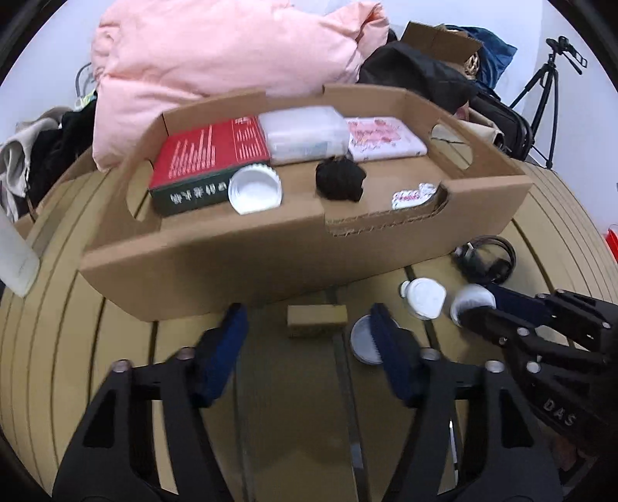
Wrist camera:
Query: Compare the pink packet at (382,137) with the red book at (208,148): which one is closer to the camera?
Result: red book
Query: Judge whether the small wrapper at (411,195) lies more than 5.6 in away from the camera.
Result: yes
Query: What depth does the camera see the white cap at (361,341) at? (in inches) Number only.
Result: 4.7
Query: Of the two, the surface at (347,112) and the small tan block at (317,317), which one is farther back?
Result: surface at (347,112)
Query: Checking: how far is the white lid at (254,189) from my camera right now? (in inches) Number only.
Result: 6.6
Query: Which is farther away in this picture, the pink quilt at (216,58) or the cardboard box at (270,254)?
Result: pink quilt
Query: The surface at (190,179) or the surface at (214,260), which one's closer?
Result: surface at (214,260)
